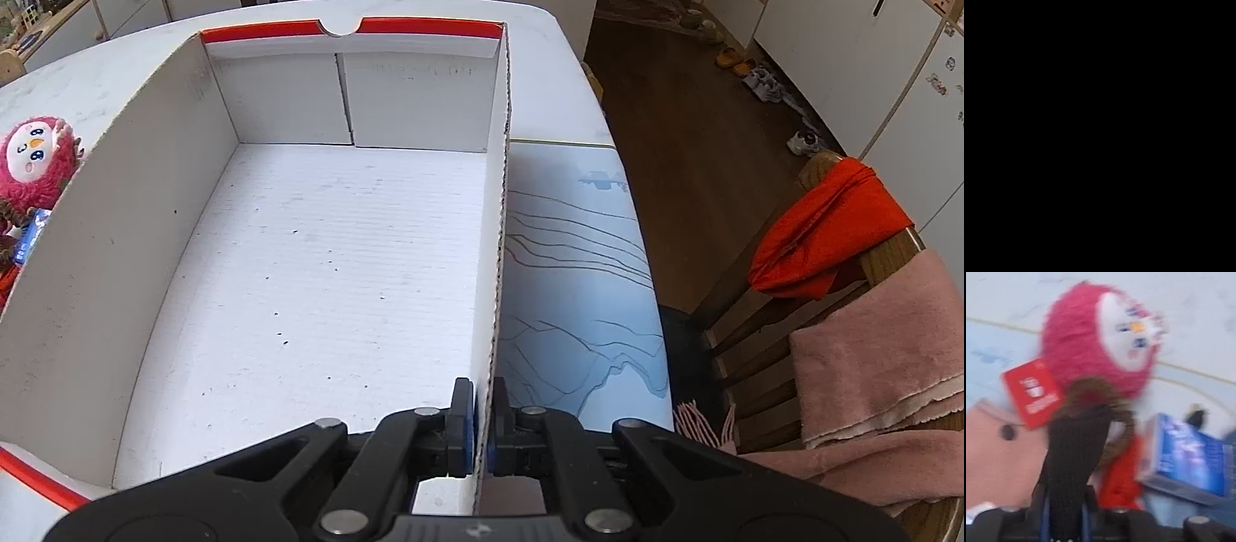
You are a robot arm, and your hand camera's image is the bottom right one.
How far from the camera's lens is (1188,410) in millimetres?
344

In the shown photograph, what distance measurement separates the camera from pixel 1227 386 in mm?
377

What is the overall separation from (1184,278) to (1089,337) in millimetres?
275

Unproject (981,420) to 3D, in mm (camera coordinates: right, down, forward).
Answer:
(-82, 10, 240)

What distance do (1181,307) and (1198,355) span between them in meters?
0.08

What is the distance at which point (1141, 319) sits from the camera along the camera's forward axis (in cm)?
28.8

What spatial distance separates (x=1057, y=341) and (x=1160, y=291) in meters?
0.22

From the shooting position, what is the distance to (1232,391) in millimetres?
375

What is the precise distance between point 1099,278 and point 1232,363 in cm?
18.5

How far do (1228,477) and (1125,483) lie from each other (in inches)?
3.62

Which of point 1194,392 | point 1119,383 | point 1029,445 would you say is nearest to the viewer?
point 1029,445

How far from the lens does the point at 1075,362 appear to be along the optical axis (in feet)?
0.86

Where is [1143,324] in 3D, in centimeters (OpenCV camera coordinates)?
(3.5, -6.7, 28.8)

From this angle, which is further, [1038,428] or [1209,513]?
[1209,513]

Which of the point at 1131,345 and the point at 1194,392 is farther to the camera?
the point at 1194,392

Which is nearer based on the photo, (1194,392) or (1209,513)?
(1209,513)

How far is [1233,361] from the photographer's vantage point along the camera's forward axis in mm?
402

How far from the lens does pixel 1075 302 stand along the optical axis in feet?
0.86

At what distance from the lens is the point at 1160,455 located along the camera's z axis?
0.849 ft

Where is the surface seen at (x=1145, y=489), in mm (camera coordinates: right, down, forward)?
(36, 66, 285)

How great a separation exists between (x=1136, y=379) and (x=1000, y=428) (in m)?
0.11

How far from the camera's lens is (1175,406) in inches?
13.44

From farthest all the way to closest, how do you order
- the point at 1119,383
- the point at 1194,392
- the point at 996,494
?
the point at 1194,392 → the point at 1119,383 → the point at 996,494
